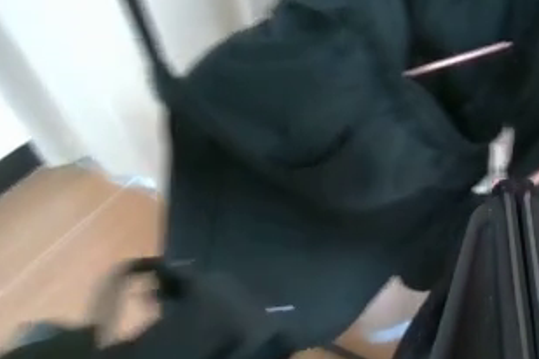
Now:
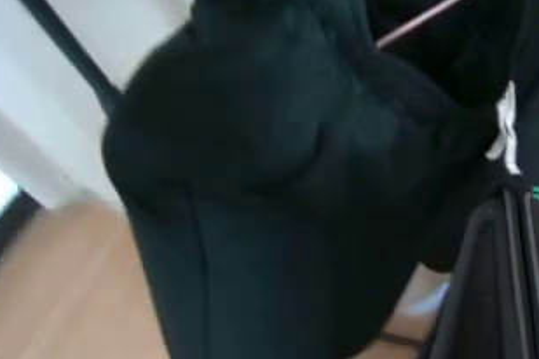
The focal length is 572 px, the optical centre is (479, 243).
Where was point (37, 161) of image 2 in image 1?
[54, 122]
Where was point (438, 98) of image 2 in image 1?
[446, 126]
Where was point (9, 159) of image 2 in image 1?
[29, 113]
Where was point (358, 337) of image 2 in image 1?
[327, 328]
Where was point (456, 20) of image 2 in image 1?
[474, 70]
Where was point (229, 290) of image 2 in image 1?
[229, 252]
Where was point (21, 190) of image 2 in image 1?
[31, 144]
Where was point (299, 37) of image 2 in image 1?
[346, 53]
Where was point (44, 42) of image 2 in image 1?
[102, 14]
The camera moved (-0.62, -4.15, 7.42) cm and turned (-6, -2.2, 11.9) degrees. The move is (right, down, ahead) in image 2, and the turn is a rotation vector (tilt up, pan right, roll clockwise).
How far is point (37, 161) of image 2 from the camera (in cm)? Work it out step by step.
Match in image 1: (54, 122)
Lens distortion: too large to triangulate
Depth by eye: about 146.9 cm
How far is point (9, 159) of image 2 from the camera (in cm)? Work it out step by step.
Match in image 1: (29, 113)
Lens distortion: too large to triangulate
Depth by eye: about 143.9 cm
